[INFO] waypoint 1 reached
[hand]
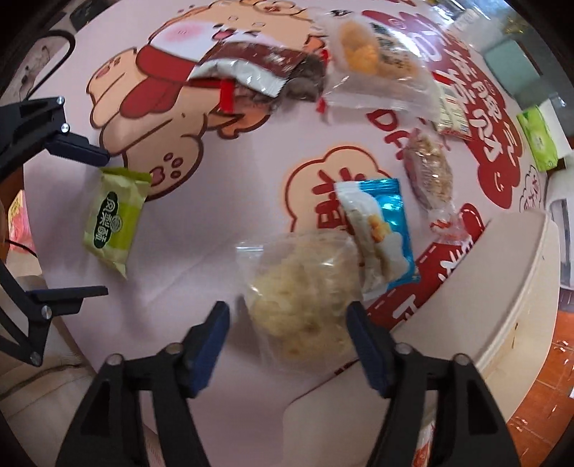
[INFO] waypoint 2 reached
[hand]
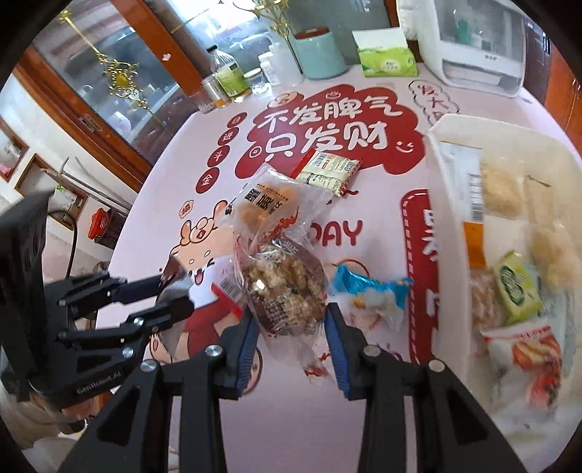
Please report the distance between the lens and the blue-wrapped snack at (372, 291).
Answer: About 182 millimeters from the camera.
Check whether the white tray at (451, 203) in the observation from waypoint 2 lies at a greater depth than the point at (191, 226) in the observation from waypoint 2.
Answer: No
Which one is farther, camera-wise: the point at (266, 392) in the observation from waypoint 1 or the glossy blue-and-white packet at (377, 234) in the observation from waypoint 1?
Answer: My answer is the point at (266, 392) in the observation from waypoint 1.
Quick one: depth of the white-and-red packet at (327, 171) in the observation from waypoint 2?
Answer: It's 270 millimeters away.
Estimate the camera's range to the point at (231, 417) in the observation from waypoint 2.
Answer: About 196 millimeters from the camera.
